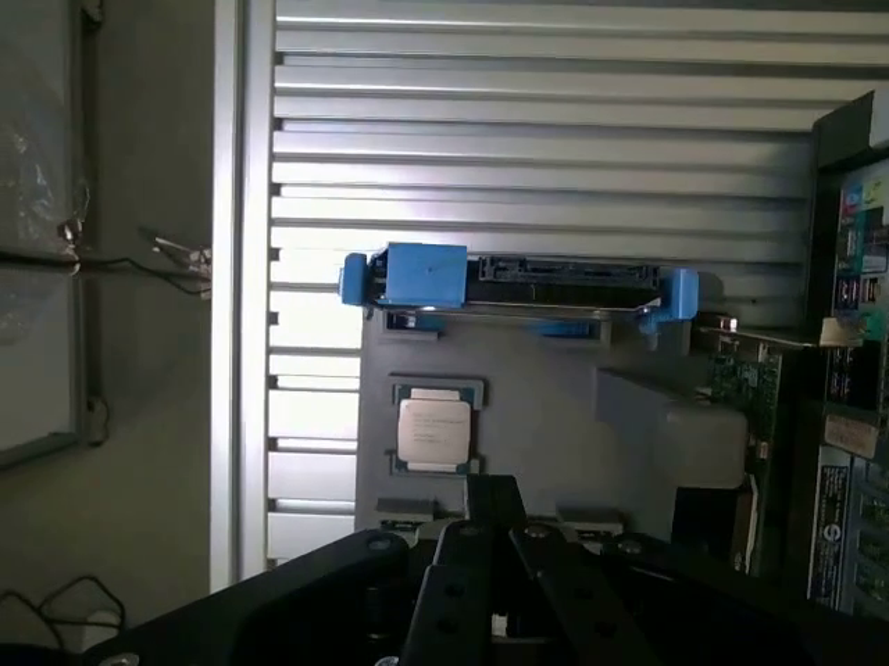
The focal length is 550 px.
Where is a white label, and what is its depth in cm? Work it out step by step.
Pixel: (853, 436)
Endpoints: (826, 429), (875, 443)
Apparent size = sqrt((875 - 826)^2 + (443 - 429)^2) = 51 px
True size: about 2.8 cm
Depth = focal length * true size / apparent size = 550 * 2.8 / 51 = 30.2 cm
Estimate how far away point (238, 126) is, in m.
0.337
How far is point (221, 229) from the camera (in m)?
0.338
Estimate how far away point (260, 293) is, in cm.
34.1
